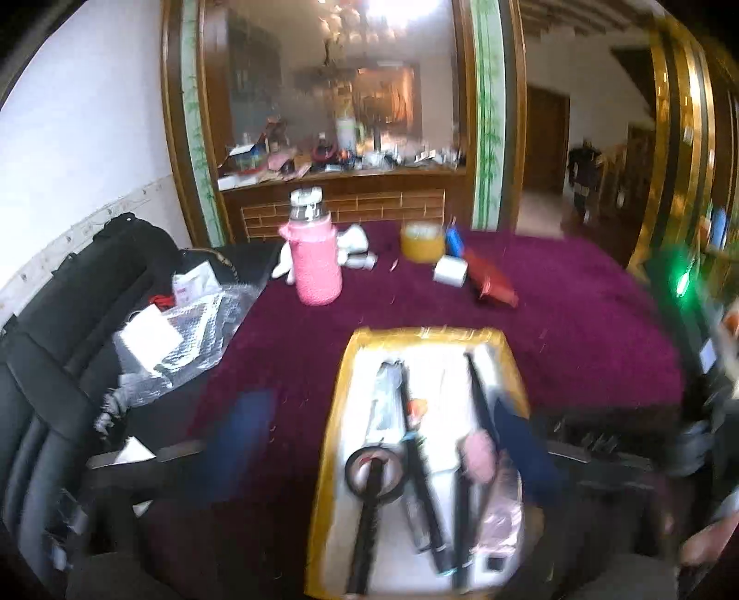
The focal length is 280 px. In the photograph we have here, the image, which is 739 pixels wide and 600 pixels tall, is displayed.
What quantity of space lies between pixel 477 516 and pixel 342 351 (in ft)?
0.887

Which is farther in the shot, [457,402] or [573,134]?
[573,134]

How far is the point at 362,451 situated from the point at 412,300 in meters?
0.283

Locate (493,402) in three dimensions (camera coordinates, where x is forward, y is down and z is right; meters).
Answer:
(0.286, 0.102, 0.138)

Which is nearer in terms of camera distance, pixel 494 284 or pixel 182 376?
pixel 494 284

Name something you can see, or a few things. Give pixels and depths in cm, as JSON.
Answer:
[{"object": "pink-sleeved flask", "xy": [317, 259], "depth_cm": 43.0}]

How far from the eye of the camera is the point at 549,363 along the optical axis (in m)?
0.341

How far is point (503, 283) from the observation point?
46.9 centimetres

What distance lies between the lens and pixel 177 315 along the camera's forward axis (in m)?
0.792

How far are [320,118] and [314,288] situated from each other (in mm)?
1155

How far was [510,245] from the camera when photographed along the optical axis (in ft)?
2.139

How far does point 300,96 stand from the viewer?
42.13 inches

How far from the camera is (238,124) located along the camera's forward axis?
1106 mm

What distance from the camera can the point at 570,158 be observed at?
225.4cm

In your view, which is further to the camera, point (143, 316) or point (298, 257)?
point (143, 316)

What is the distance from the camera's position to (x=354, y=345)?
13.37 inches

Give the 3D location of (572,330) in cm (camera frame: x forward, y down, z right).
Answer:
(39.1, 3.2, 34.2)

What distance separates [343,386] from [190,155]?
1.610m
